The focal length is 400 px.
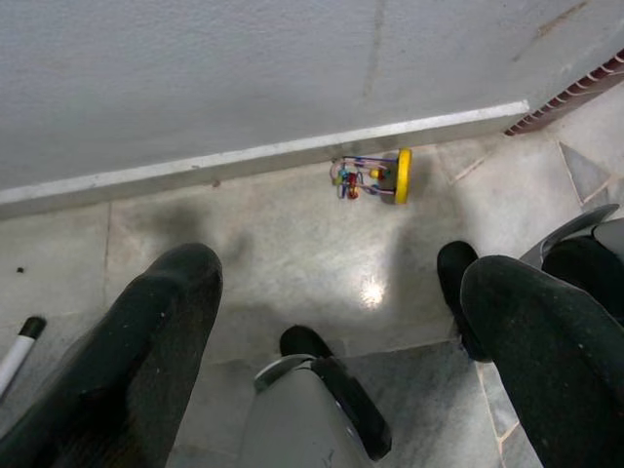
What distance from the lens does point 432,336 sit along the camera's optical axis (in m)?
0.65

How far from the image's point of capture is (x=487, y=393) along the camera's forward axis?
640 millimetres

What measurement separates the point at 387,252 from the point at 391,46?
34.9cm

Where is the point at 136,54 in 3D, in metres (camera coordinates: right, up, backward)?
(-0.154, 0.155, -0.343)

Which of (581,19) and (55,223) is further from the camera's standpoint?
(55,223)

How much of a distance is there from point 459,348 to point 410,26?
495 mm

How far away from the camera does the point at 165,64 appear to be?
14.43 inches

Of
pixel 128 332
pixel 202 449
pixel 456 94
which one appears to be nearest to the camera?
pixel 128 332

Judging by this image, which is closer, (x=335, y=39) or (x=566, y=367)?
(x=566, y=367)

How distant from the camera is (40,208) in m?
0.64

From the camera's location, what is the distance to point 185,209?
2.207 feet

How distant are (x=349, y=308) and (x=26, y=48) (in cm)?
52.2

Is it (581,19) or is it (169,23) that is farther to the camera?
(581,19)

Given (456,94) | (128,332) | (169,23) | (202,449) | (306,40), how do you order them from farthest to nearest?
(202,449), (456,94), (306,40), (169,23), (128,332)

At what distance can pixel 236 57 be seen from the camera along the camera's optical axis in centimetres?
37.5

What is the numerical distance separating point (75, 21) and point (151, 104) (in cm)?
13.8

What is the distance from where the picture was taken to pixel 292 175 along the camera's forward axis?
26.78 inches

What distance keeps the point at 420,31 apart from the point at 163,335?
40.9 centimetres

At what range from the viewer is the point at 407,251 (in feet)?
2.19

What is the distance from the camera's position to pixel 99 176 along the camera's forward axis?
587 mm

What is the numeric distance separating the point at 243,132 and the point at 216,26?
211 millimetres

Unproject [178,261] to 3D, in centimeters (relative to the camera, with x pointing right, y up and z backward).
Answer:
(-2.9, -0.6, -8.6)

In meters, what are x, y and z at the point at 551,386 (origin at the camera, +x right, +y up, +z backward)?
(0.042, -0.027, -0.070)
